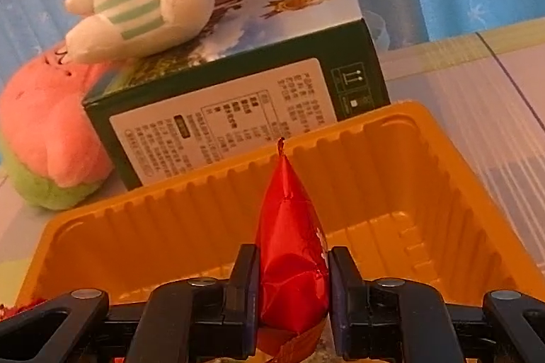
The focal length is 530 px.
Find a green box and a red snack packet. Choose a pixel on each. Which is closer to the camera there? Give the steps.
Green box: at (284, 62), depth ≈ 33.4 cm
Red snack packet: at (288, 238), depth ≈ 13.1 cm
Depths: 13.1 < 33.4
Answer: red snack packet
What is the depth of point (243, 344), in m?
0.09
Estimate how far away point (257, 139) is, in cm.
36.1
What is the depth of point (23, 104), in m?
0.45
